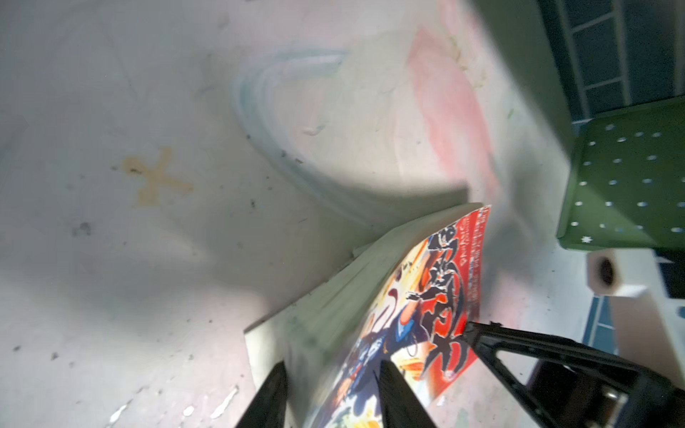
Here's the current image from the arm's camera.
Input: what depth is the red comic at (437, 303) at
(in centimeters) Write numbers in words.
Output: eighteen centimetres
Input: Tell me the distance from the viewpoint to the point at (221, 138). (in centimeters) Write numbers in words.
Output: eleven centimetres
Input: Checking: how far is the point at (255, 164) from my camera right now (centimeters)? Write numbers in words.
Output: twelve centimetres
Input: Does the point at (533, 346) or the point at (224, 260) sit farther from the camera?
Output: the point at (533, 346)
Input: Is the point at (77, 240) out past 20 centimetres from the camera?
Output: no
